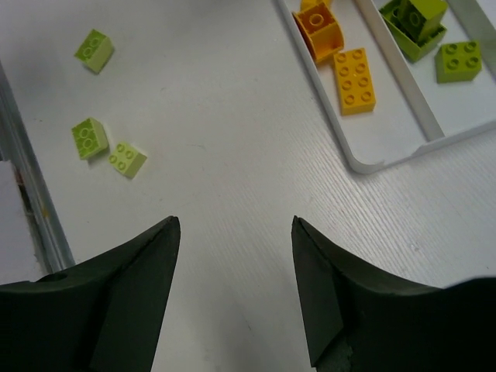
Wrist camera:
> Should someone who says the green lego at [95, 50] appears right of the gripper in the wrist camera view be corrected?
yes
> To extend this photo's scene beyond the green lego at [95, 50], continuing away from the gripper, should I add canvas on the right or left edge?
left
